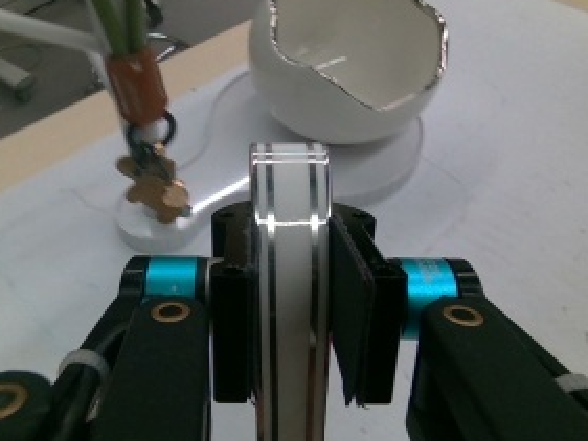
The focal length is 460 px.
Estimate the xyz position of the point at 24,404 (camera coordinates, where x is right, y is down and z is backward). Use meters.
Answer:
(-0.033, 0.023, -0.052)

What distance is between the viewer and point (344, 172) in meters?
0.329

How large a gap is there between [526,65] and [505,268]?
9.83 inches

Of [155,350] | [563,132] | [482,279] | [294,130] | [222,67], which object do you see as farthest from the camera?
[222,67]

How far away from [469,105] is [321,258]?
369mm

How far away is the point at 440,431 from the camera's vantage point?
0.237 feet

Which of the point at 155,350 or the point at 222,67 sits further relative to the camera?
the point at 222,67

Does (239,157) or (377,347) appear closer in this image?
(377,347)

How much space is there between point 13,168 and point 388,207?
0.300 meters

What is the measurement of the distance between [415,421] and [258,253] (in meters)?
0.040

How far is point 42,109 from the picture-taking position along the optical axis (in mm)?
1338

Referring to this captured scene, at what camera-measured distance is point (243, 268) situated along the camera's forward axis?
0.269 feet

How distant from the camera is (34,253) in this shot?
0.934 feet

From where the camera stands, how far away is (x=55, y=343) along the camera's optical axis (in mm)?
249

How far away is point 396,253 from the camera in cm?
30.7

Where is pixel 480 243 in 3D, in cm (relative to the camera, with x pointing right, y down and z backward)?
(12.3, 1.5, -31.7)

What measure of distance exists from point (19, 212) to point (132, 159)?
5.74 inches

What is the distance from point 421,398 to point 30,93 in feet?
5.371

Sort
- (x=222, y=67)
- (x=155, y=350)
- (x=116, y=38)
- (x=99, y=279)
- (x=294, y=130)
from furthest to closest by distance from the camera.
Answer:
(x=222, y=67) > (x=294, y=130) > (x=99, y=279) > (x=116, y=38) > (x=155, y=350)

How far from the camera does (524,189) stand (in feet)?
1.157

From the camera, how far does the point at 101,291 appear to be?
0.891ft

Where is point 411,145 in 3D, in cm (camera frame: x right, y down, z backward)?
(8.7, -5.7, -35.4)

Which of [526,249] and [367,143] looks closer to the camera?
[526,249]
